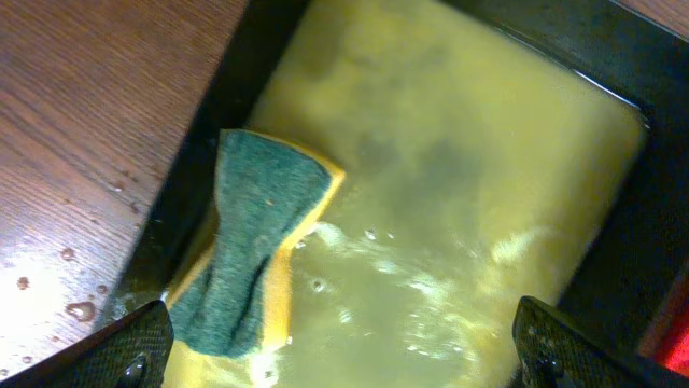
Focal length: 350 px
Determine whether the spot at pixel column 110, row 372 is positioned farther from the camera than the spot at pixel column 10, row 122. Answer: no
Find the distance between the spot at pixel column 98, row 74 and the camera. Answer: around 6.5 in
depth from camera for the spot at pixel column 208, row 237 Answer: around 6.6 in
need distance the spot at pixel column 43, row 22 to the spot at pixel column 520, row 338 Answer: around 9.3 in
